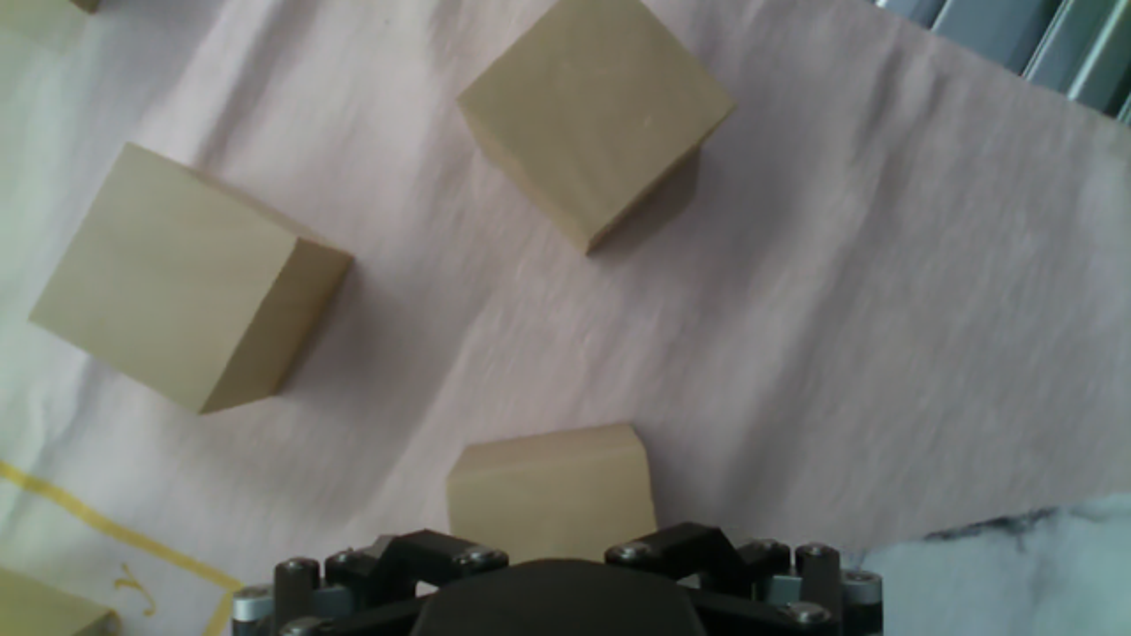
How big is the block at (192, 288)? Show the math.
Real span: about 7.4 cm
Edge pixels: (81, 226), (297, 347)
Span in the image = sqrt((297 - 81)^2 + (347 - 226)^2) = 248 px
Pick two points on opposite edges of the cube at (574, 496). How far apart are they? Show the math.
Real span: about 5.9 cm
Edge pixels: (448, 514), (648, 487)
Span in the image = sqrt((648 - 448)^2 + (514 - 487)^2) = 202 px
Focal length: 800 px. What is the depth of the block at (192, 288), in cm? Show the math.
Distance from the camera = focal length * real span / span in the image = 800 * 7.4 / 248 = 23.9 cm
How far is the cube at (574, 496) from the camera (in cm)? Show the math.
Distance from the camera = focal length * real span / span in the image = 800 * 5.9 / 202 = 23.4 cm
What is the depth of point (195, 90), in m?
0.290
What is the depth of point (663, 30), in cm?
23.3
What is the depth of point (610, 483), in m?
0.234
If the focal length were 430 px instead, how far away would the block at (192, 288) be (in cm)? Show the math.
Distance from the camera = focal length * real span / span in the image = 430 * 7.4 / 248 = 12.8 cm
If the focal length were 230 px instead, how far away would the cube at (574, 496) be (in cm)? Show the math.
Distance from the camera = focal length * real span / span in the image = 230 * 5.9 / 202 = 6.7 cm
